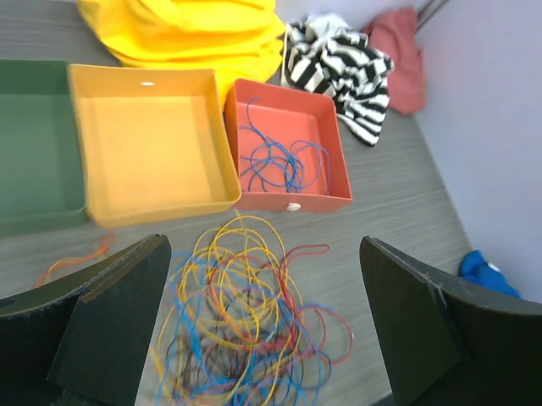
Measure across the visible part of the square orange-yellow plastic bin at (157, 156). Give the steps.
Physical size ≈ 18.8 cm
Opposite edges: (82, 147), (224, 128)
Size in the image = sqrt((224 - 82)^2 + (147 - 128)^2) = 143 px
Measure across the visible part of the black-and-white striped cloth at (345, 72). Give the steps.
Physical size ≈ 25.5 cm
Opposite edges: (289, 26), (386, 106)
Size in the image = sqrt((386 - 289)^2 + (106 - 26)^2) = 126 px
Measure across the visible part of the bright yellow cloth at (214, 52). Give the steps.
Physical size ≈ 28.7 cm
Opposite edges: (112, 52), (279, 52)
Size in the image = 279 - 112 = 167 px
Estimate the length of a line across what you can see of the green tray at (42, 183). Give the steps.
Physical size ≈ 20.5 cm
Opposite edges: (44, 61), (44, 229)
Size in the image = 229 - 61 = 168 px
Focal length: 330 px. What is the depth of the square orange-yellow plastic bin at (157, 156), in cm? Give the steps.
Depth = focal length * physical size / size in the image = 330 * 18.8 / 143 = 43.4 cm
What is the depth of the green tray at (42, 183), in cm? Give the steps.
Depth = focal length * physical size / size in the image = 330 * 20.5 / 168 = 40.3 cm
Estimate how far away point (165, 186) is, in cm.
46.2
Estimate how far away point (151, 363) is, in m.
0.388
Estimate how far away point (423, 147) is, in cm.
72.9
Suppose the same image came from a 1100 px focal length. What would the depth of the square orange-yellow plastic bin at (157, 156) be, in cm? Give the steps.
Depth = focal length * physical size / size in the image = 1100 * 18.8 / 143 = 144.6 cm
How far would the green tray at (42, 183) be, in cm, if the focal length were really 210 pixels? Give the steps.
Depth = focal length * physical size / size in the image = 210 * 20.5 / 168 = 25.6 cm
